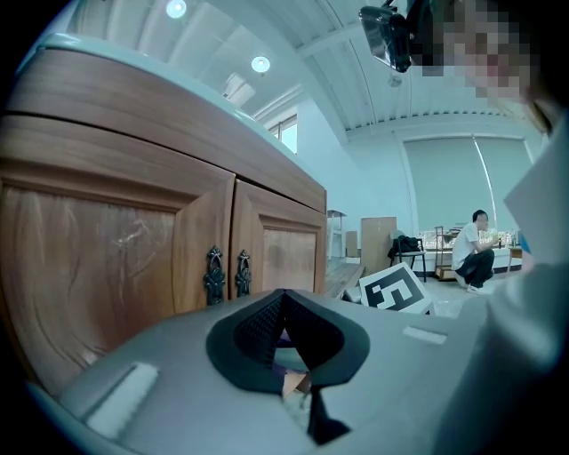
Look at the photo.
The camera sees the point at (276, 280) at a depth of 20.4 centimetres.
The depth of the point at (171, 282) is 9.1 centimetres.
The point at (355, 120) and the point at (235, 123) differ in depth, and the closer of them is the point at (235, 123).
Between the point at (374, 211) and the point at (180, 241), the one more in the foreground is the point at (180, 241).
